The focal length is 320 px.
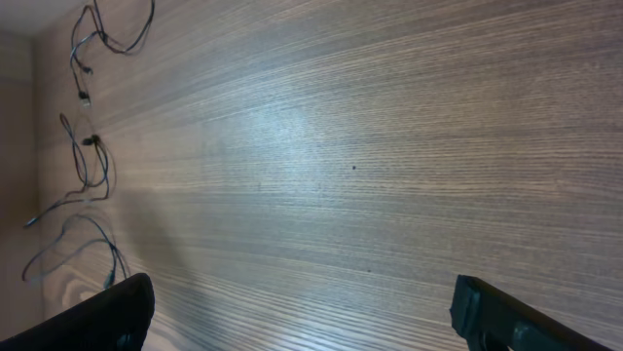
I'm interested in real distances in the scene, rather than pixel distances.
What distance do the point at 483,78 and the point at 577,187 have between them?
0.112 metres

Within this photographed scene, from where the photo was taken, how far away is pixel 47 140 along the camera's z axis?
742mm

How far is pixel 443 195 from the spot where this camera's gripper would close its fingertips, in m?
0.230

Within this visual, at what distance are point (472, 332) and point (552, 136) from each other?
227 mm

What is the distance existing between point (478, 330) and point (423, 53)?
269 millimetres

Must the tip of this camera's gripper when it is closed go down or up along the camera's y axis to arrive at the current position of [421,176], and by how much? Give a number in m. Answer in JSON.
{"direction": "up", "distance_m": 0.033}

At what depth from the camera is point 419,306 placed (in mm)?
301

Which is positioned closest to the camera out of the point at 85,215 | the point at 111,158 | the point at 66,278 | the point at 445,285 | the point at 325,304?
the point at 445,285

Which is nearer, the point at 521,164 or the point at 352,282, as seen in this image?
the point at 521,164

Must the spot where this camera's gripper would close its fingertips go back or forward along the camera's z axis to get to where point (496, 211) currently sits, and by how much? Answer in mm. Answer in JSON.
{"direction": "forward", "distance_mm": 171}

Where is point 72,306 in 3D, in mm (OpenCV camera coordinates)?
(-526, 294, 696)

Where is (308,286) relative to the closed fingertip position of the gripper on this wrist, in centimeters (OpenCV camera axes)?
(0.0, 9.5, 27.2)

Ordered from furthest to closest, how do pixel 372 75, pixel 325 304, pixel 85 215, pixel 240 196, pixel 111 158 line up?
pixel 85 215 > pixel 111 158 > pixel 240 196 > pixel 325 304 > pixel 372 75

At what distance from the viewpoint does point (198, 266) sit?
18.38 inches

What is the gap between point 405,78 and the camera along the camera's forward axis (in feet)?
0.993

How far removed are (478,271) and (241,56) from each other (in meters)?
0.364

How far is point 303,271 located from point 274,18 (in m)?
0.306

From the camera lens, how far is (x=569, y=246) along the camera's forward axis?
241 millimetres

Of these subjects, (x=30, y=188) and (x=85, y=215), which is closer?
(x=85, y=215)

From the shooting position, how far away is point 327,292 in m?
0.354

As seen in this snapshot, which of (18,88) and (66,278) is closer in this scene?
(66,278)

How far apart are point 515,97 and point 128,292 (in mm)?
294

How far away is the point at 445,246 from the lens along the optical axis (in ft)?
0.945

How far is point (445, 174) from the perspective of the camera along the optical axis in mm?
286

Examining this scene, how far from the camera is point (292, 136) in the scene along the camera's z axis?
373 millimetres

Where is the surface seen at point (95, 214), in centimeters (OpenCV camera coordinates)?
(-42.5, 8.1, 62.6)

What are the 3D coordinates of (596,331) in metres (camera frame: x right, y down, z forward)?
(0.215, 0.117, 0.234)
